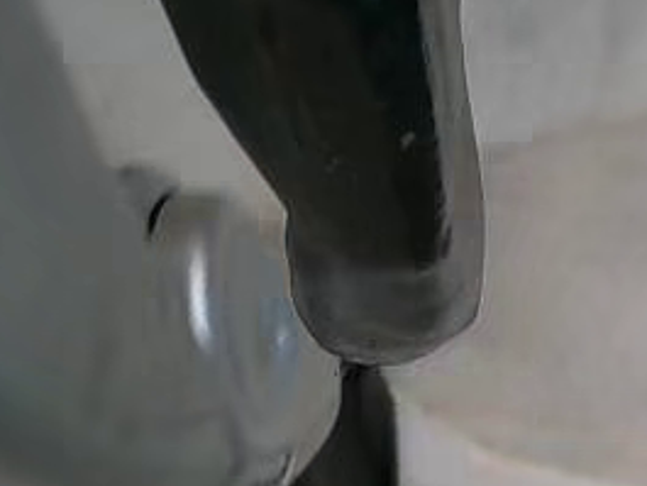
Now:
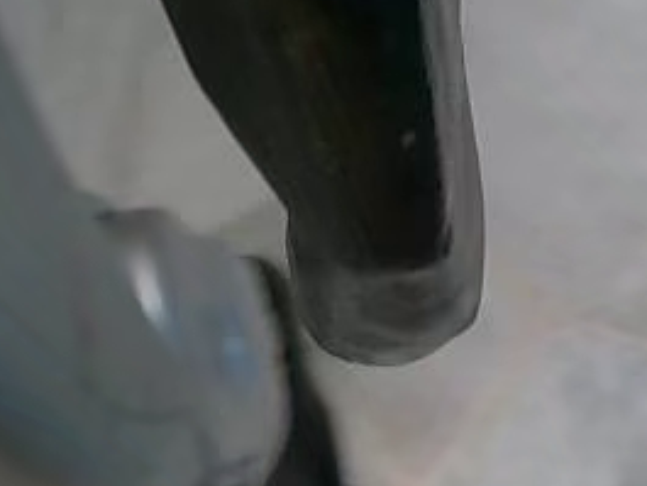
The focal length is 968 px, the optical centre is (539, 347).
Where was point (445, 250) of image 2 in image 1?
on the gripper
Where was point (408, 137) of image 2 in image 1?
on the gripper
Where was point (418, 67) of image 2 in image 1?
on the gripper
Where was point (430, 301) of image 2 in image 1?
on the gripper
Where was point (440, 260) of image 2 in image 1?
on the gripper
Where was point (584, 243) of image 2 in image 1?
out of view
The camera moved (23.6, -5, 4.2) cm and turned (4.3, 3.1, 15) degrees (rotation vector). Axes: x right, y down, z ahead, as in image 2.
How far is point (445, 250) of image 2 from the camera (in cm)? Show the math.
In image 1: it moves with the camera, so can't triangulate
Depth by eye ≈ 7.9 cm
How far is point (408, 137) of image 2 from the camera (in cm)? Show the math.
In image 1: it moves with the camera, so can't triangulate
Depth by eye ≈ 6.4 cm
